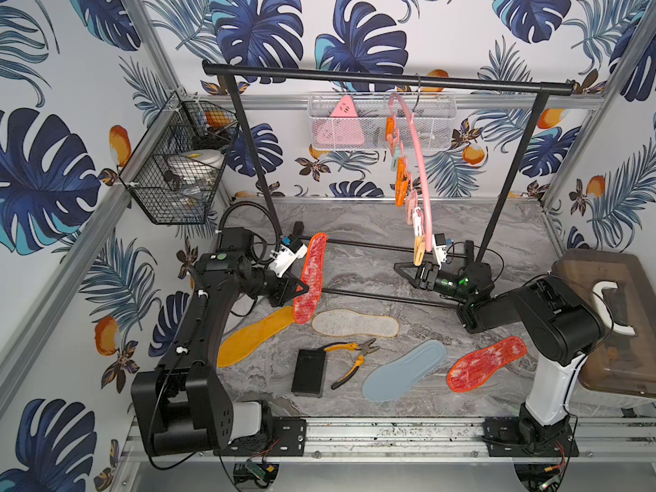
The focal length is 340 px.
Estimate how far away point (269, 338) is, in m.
0.910
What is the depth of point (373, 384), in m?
0.835
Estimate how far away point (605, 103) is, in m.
0.937
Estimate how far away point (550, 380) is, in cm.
58.5
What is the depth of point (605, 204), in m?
0.970
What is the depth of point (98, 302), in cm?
67.5
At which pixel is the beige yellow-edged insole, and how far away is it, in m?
(333, 323), 0.930 m
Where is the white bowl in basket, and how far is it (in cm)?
(198, 167), 81.3 cm
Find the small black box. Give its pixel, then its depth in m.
(307, 380), 0.808 m
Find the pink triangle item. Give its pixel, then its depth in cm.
(340, 129), 89.7 cm
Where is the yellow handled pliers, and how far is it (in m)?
(366, 347), 0.884 m
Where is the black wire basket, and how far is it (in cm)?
(171, 172), 85.7 cm
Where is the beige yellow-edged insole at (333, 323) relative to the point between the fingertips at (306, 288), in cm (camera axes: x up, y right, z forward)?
-11.4, 5.0, 12.6
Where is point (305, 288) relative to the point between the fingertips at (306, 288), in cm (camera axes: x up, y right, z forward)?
0.2, -0.1, -0.8
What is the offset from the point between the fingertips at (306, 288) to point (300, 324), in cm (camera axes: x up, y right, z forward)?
-11.9, -4.1, 12.7
